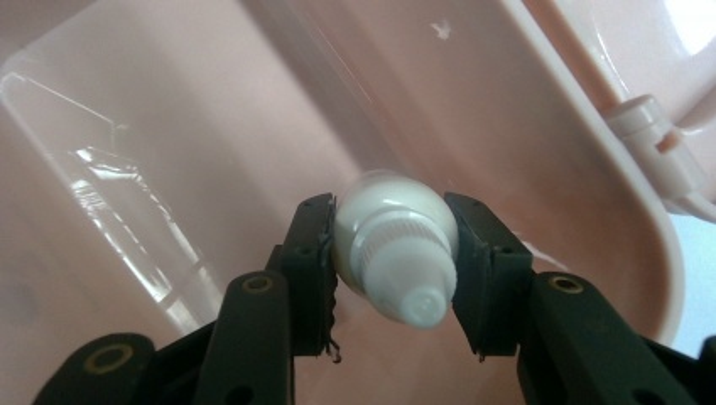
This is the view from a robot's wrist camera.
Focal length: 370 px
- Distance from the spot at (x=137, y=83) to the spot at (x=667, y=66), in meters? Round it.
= 0.29
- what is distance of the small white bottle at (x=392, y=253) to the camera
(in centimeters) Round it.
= 7
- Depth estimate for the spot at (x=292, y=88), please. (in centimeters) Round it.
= 19
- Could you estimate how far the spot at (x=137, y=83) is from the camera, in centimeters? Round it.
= 18
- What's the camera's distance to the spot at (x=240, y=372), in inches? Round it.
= 2
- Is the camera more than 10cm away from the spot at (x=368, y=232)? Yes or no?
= no
